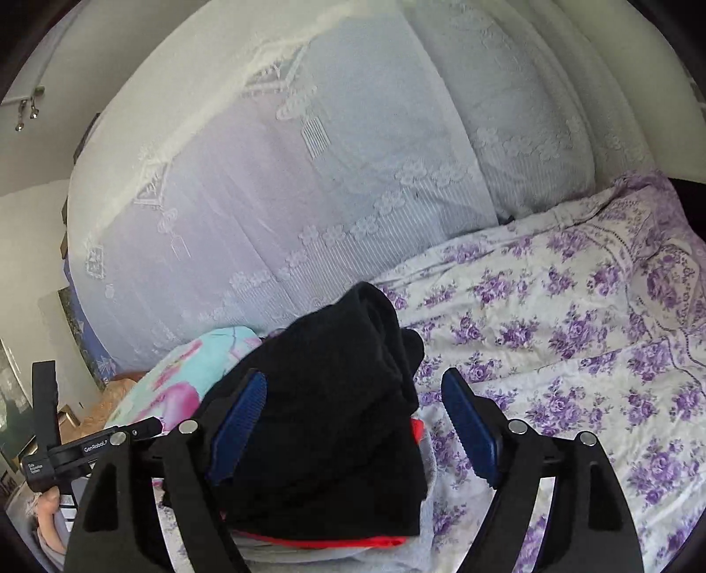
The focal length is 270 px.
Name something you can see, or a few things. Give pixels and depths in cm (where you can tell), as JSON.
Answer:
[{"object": "purple-flowered bedsheet", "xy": [574, 353], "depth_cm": 25.3}, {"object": "black pants", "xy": [336, 423]}]

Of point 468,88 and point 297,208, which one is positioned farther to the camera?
point 297,208

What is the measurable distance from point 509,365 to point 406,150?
1.151 feet

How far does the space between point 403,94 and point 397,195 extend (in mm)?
177

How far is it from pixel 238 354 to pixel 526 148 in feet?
2.261

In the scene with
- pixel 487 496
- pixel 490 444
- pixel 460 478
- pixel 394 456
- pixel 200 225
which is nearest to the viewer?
pixel 490 444

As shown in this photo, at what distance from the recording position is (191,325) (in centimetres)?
66.7

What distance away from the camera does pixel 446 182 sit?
0.381 m

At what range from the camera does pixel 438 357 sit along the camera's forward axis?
0.369 m

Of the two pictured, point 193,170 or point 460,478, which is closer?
point 460,478

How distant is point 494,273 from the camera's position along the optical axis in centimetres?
35.5

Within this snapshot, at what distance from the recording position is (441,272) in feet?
1.337

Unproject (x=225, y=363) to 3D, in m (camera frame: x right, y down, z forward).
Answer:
(-0.276, 0.133, 0.521)

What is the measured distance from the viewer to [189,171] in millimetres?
510

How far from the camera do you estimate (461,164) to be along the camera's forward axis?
1.192 feet

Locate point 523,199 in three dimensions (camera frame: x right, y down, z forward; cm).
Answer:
(28.0, -16.9, 36.8)

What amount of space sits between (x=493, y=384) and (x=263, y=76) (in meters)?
0.688

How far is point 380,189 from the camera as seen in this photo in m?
0.418
